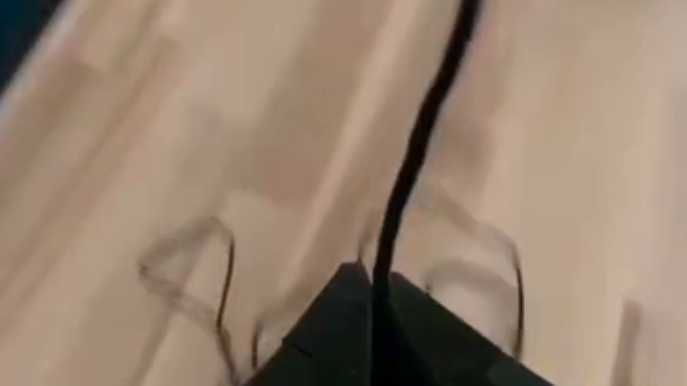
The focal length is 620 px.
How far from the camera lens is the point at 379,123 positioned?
0.36m

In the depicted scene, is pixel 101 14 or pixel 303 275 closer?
pixel 303 275

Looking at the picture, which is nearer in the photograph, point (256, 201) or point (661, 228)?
point (256, 201)

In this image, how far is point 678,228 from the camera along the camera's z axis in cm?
35.8

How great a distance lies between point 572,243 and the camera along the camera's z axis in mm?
346

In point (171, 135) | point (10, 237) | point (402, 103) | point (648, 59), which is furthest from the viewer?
point (648, 59)

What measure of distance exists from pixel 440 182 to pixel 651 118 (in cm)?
14.5

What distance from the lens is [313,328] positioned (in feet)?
0.26

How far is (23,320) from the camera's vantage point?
29.3 cm

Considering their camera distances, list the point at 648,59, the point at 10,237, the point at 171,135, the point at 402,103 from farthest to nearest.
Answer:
the point at 648,59, the point at 402,103, the point at 171,135, the point at 10,237

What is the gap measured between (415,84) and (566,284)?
14.3cm

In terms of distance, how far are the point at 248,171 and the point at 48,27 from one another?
0.498 feet

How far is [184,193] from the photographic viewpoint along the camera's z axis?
1.076 ft

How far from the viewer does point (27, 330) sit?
29.2 centimetres

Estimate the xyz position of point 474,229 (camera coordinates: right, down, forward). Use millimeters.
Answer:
(72, 20, 342)

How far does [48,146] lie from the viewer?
0.33 m

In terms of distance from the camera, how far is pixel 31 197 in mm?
316

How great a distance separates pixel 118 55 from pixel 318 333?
32.1cm

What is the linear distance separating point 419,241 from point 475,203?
0.04 m

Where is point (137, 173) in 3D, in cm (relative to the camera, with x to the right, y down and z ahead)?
(-11.3, -1.1, 32.9)

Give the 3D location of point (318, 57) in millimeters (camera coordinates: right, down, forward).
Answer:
(-15, -82, 370)

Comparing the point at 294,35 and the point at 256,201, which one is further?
the point at 294,35

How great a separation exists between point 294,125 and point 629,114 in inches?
8.13
